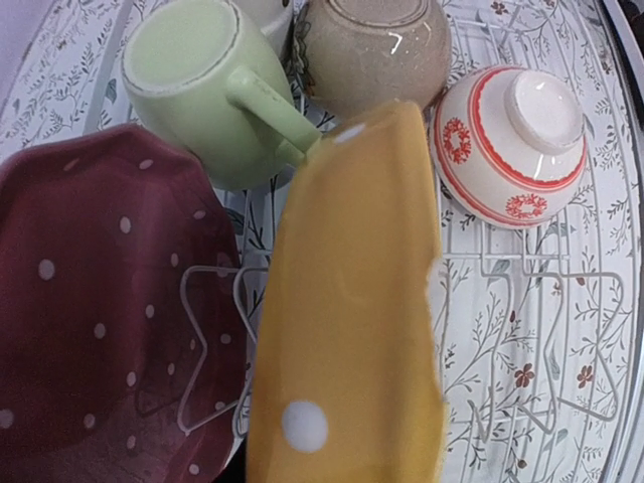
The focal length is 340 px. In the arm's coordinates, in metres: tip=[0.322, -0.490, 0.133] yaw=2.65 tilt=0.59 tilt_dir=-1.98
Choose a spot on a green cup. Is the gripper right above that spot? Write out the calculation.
Green cup: pixel (204, 79)
Spot straight below the gripper: (331, 341)
Offset right in the image ~ -0.043 m
Offset up in the image ~ 0.113 m
Image right, in the arm's axes = (cos(yaw), sin(yaw)) = (cos(2.65), sin(2.65)) = (-0.882, 0.472)
Image up, in the arm's axes = (-sin(yaw), cos(yaw)) = (-0.472, -0.882)
Move = offset right * image right + offset up * image up = -0.043 * (-0.882, 0.472) + 0.113 * (-0.472, -0.882) = (-0.015, -0.120) m
Goal = tip + move = (0.322, -0.490) + (-0.015, -0.120) = (0.307, -0.610) m
Distance to move = sqrt((-0.015)**2 + (-0.120)**2) = 0.121 m
Lined up (within 0.02 m)? 0.121 >= 0.02, so no
